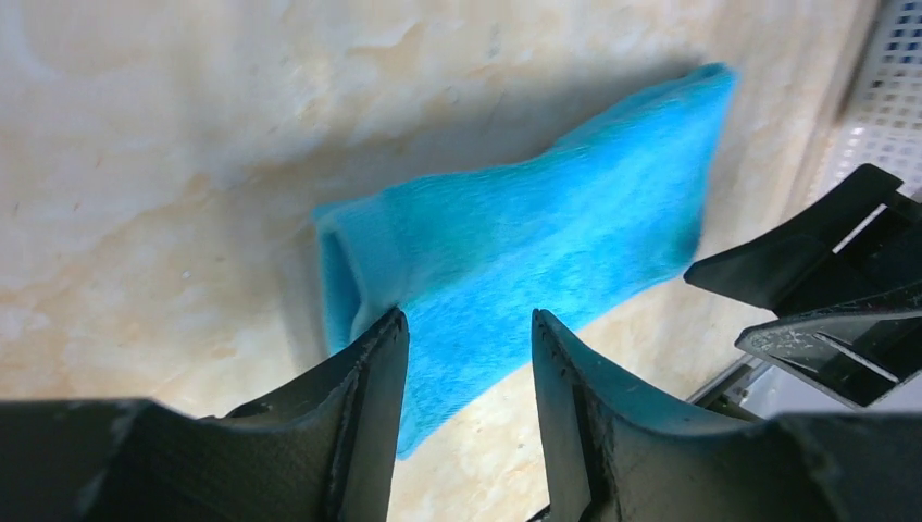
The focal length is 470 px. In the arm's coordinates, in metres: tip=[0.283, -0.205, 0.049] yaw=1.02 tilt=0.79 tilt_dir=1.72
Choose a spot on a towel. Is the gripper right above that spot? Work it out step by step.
Towel: at (558, 231)
Where the gripper would land: (429, 296)
Error right in the picture ≈ 0.065 m
Error up in the picture ≈ 0.011 m
Picture right, in the arm's axes = (cos(yaw), sin(yaw)) = (cos(1.02), sin(1.02)) = (0.523, 0.852)
Picture up, in the arm's axes = (-sin(yaw), cos(yaw)) = (-0.852, 0.523)
Move = error right * picture right + error up * picture up = 0.065 * (0.523, 0.852) + 0.011 * (-0.852, 0.523) = (0.025, 0.061) m
New position = tip + move = (0.283, -0.205) + (0.025, 0.061) = (0.308, -0.144) m
Distance to move = sqrt(0.025^2 + 0.061^2) = 0.066 m
Lined up (within 0.02 m)? 0.066 >= 0.02, so no
